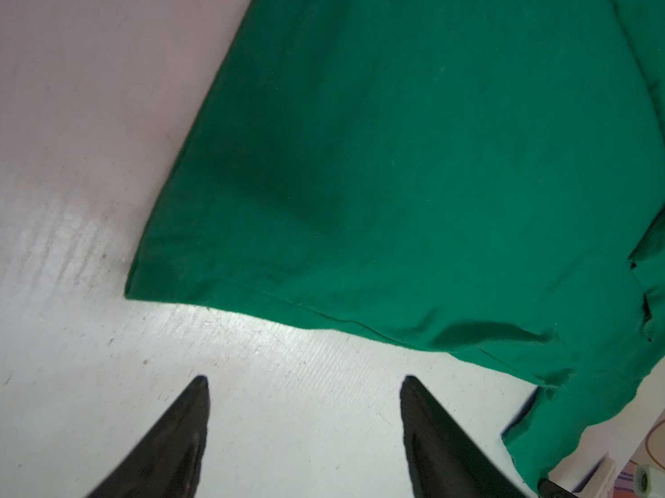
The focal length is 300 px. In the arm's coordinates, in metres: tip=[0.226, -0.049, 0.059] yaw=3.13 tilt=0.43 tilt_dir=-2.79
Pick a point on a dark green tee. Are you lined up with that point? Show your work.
Dark green tee: pixel (450, 125)
Where the gripper would land: (257, 310)
Error right in the picture ≈ 0.100 m
Error up in the picture ≈ 0.074 m
Picture right, in the arm's axes = (cos(yaw), sin(yaw)) = (cos(3.13), sin(3.13)) = (-1.000, 0.012)
Picture up, in the arm's axes = (-sin(yaw), cos(yaw)) = (-0.012, -1.000)
Move = error right * picture right + error up * picture up = 0.100 * (-1.000, 0.012) + 0.074 * (-0.012, -1.000) = (-0.101, -0.073) m
Target = tip + move = (0.226, -0.049) + (-0.101, -0.073) = (0.125, -0.122) m
Length of the move = sqrt((-0.101)^2 + (-0.073)^2) = 0.125 m
Lined up (within 0.02 m)? 0.125 >= 0.02, so no
